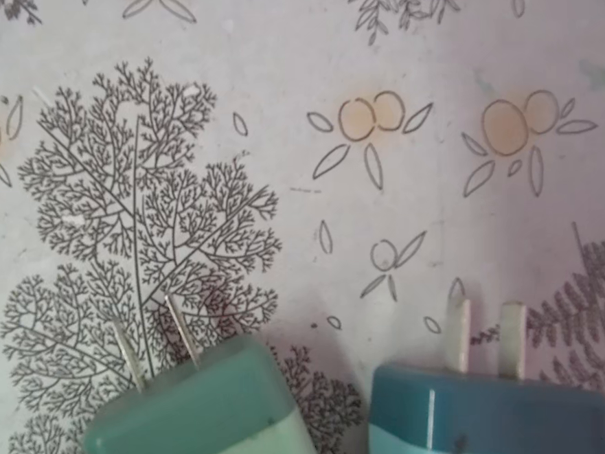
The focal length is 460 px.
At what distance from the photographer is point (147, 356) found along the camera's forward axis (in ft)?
0.34

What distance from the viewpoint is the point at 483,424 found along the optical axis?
96mm

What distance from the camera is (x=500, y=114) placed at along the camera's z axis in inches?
5.20

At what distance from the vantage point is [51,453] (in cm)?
9.7

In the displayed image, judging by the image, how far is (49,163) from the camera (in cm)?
10.0

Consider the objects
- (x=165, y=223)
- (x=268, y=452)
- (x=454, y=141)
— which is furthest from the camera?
(x=454, y=141)

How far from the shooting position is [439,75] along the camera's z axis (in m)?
0.13

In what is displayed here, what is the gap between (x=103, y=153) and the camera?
0.342 feet

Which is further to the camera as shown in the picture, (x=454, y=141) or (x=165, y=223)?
(x=454, y=141)

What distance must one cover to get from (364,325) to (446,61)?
0.06 m

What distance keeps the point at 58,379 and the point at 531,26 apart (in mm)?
141

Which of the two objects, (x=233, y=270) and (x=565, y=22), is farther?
(x=565, y=22)

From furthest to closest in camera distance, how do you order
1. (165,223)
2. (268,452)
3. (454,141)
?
(454,141) → (165,223) → (268,452)

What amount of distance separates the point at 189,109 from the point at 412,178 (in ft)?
0.19

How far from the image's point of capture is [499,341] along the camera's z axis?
5.09 inches

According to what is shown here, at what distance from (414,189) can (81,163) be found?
81 mm

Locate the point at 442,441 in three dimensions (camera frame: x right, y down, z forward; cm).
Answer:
(2.5, 3.8, 9.3)

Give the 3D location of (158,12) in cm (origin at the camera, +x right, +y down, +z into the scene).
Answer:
(-3.5, -4.8, 11.0)

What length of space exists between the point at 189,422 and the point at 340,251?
0.06 metres

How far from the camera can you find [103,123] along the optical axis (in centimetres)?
10.5

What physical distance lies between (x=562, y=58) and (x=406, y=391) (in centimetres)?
8.9

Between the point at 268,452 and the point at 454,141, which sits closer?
the point at 268,452

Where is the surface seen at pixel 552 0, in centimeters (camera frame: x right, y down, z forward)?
(5.8, -5.1, 13.7)
